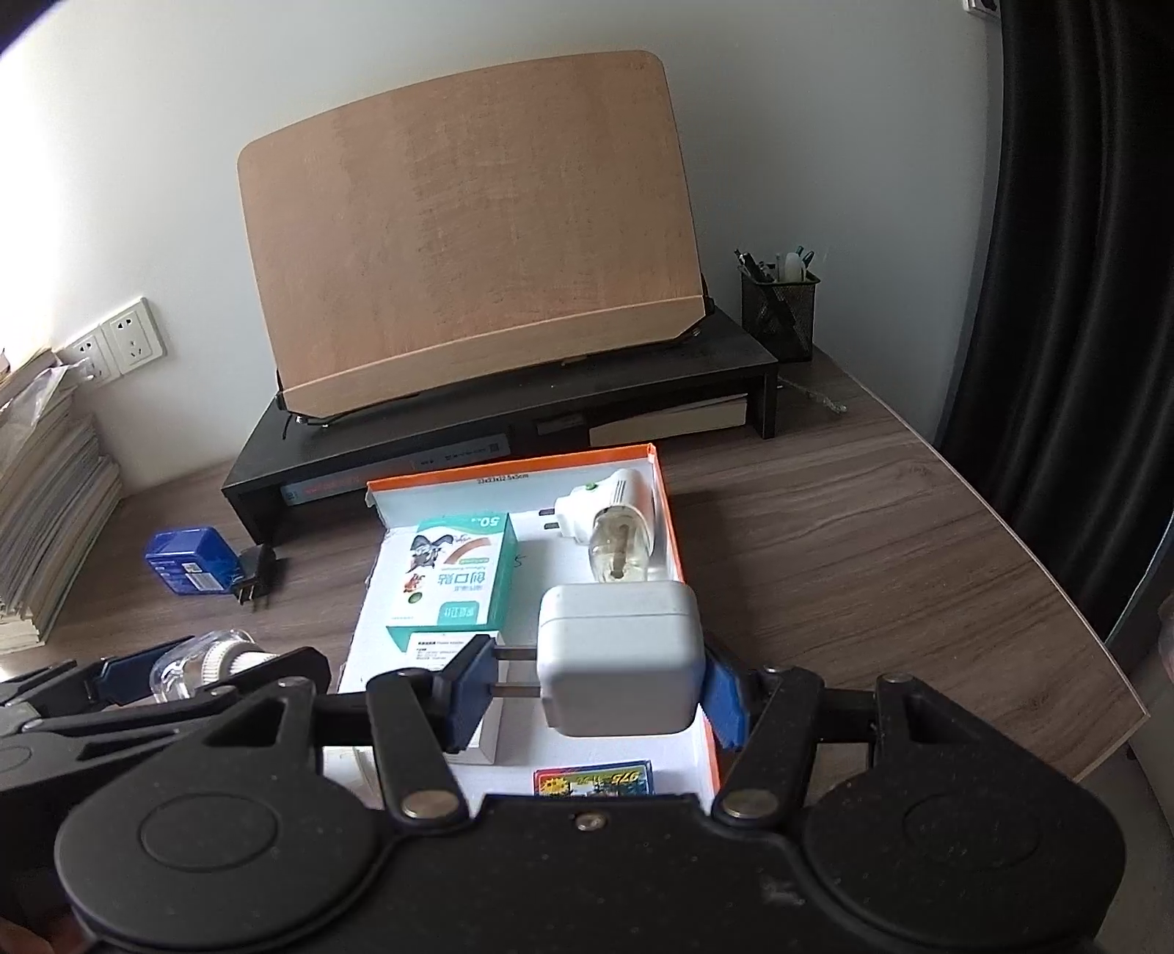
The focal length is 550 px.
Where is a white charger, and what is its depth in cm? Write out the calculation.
Location: (621, 661)
Edge pixels: (536, 661), (705, 656)
Span in pixels = √((705 - 536)² + (661 - 656)²) = 169 px
True span ≈ 3.6 cm
Depth = focal length · true span / span in pixels = 550 · 3.6 / 169 = 11.7 cm
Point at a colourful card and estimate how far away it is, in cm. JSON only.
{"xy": [595, 782], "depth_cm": 24.4}
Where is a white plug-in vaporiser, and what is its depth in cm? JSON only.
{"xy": [610, 528], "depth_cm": 34.9}
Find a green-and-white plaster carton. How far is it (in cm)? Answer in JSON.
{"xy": [456, 580], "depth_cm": 34.0}
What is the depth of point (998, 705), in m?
0.245
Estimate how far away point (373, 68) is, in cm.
37.5
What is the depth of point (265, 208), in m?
0.362
